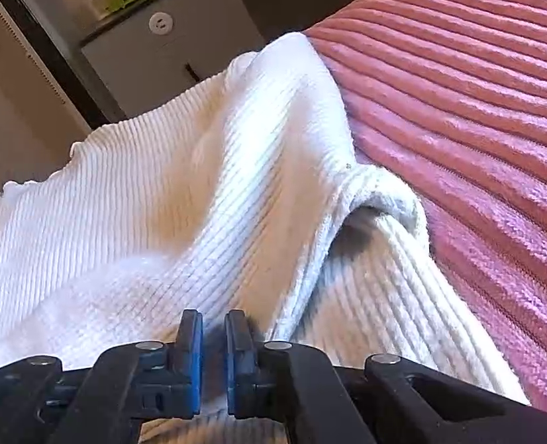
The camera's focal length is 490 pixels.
Question: Where in the image do you see any knit, and how far from the camera (in metres)?
Answer: (151, 224), 0.22 metres

